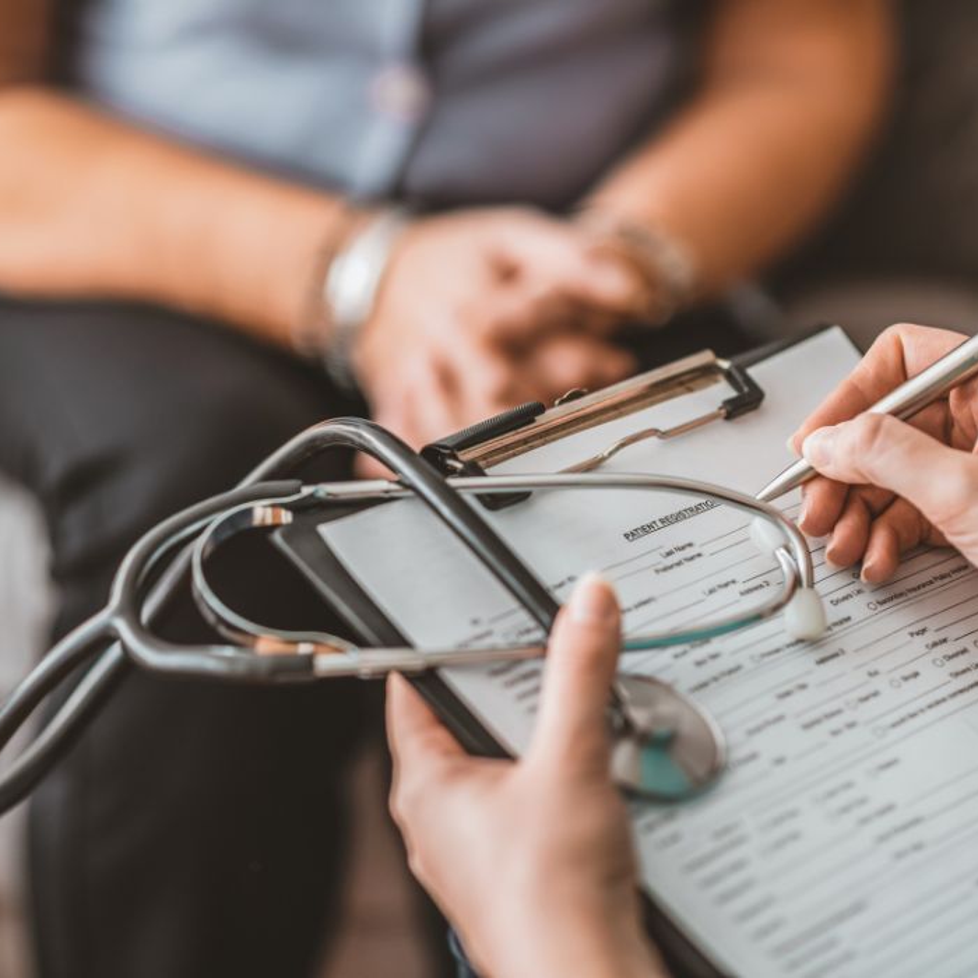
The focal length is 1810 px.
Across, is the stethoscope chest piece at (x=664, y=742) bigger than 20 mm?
Yes.
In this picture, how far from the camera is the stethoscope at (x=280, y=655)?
59.5 cm.
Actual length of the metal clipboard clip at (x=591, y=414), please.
12.1 cm.
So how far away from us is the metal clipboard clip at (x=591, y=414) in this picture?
66.4 cm.
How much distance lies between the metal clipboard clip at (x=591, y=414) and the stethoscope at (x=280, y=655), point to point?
15.2 cm.
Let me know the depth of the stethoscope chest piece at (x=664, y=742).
60.9 cm.
